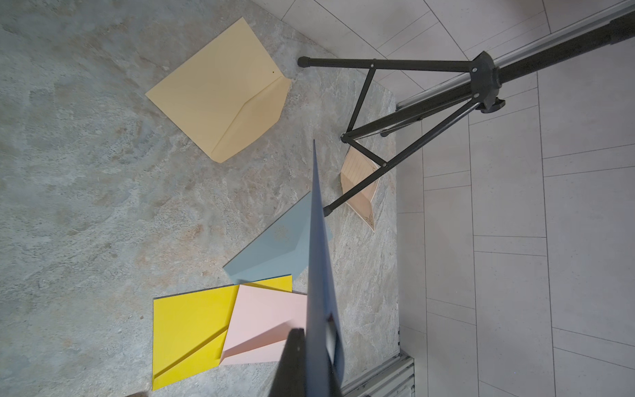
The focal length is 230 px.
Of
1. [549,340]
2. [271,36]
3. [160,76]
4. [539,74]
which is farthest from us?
[539,74]

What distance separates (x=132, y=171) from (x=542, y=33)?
30.35 inches

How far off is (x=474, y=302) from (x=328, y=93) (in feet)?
1.965

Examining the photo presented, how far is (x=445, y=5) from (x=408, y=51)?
110 millimetres

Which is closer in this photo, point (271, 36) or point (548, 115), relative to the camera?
point (271, 36)

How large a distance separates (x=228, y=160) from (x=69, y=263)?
22.0 cm

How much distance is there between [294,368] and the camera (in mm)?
68

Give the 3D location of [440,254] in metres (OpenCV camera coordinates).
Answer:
(0.342, 0.150, 0.654)

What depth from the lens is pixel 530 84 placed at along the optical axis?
0.543 metres

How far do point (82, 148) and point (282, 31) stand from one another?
37.2 cm

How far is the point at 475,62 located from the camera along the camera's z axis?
0.321 metres

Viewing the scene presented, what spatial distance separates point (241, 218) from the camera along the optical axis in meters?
0.372

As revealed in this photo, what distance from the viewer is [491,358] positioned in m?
0.552

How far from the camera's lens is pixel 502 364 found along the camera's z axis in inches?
21.14

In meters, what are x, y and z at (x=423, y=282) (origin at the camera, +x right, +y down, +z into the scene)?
(0.309, 0.233, 0.681)

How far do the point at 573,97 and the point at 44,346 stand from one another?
2.987ft

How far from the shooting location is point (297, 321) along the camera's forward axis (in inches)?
16.74

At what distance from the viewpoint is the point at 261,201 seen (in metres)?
0.397

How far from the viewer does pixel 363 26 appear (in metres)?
0.479

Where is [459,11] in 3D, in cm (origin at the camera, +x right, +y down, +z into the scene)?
(25.9, -32.2, 44.8)

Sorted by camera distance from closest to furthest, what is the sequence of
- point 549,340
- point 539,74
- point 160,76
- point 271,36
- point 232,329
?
point 160,76
point 232,329
point 271,36
point 549,340
point 539,74

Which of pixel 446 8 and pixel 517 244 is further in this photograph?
pixel 517 244

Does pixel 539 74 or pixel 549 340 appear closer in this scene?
pixel 549 340
